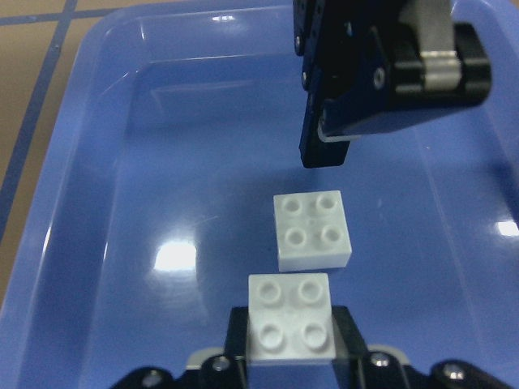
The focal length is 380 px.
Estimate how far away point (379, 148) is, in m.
0.213
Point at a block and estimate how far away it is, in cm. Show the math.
Pixel: (312, 235)
Edge pixels: (277, 233), (346, 228)
Span in pixels = sqrt((346 - 277)^2 + (233 - 228)^2) = 69 px
Actual span ≈ 3.1 cm
Depth = focal length * actual span / span in pixels = 380 * 3.1 / 69 = 17.1 cm
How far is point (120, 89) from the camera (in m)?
0.238
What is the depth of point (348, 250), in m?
0.164
